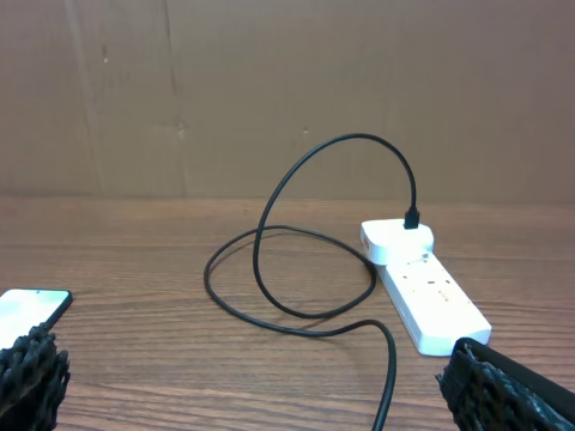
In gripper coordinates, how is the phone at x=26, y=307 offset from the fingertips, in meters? Measured from the fingertips in the end effector's frame, the phone at x=26, y=307 lies 0.235 meters to the left, 0.173 meters down and 0.238 meters forward.
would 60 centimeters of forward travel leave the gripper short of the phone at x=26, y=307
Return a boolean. False
